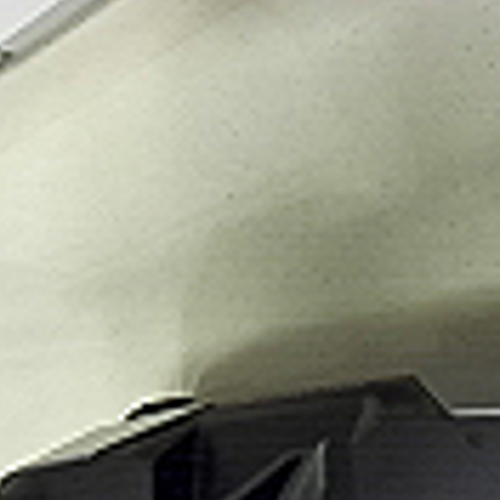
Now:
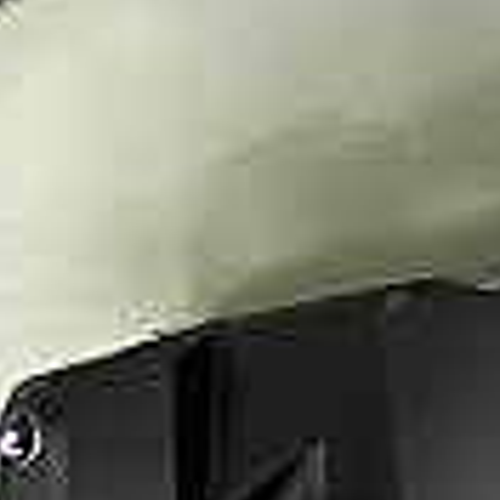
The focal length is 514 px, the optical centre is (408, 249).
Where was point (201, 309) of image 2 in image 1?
[192, 377]
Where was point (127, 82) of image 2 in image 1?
[123, 148]
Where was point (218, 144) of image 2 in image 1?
[210, 213]
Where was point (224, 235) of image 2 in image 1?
[214, 303]
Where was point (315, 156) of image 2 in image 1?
[303, 228]
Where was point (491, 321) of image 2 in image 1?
[458, 452]
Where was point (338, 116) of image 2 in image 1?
[325, 189]
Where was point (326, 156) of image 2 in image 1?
[314, 228]
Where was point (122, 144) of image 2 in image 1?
[116, 209]
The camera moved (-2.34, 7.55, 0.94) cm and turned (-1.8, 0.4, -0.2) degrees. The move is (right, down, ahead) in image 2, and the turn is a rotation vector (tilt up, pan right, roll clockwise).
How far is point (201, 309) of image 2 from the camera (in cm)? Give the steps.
Match in image 1: (192, 377)
Lens distortion: small
Corrected for the turn = (192, 377) rotated by (1.8, -0.4, 0.2) degrees = (189, 360)
Shift in y = 360 − 309 = 51 px
Pixels from centre = 360 − 249 = 111 px
Depth = (focal length × move down − pixels from centre × move ahead) / shift = (514 × 7.55 − 111 × 0.94) / 51 = (3880.7 − 104.34) / 51 = 3776.36 / 51 = 74.0 cm
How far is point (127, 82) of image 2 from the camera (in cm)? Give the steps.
Match in image 1: (123, 148)
Lens distortion: small
Corrected for the turn = (123, 148) rotated by (1.8, -0.4, 0.2) degrees = (117, 130)
Shift in y = 130 − 82 = 48 px
Pixels from centre = 130 − 249 = -119 px
Depth = (focal length × move down − pixels from centre × move ahead) / shift = (514 × 7.55 − (-119) × 0.94) / 48 = (3880.7 − (-111.86)) / 48 = 3992.56 / 48 = 83.2 cm
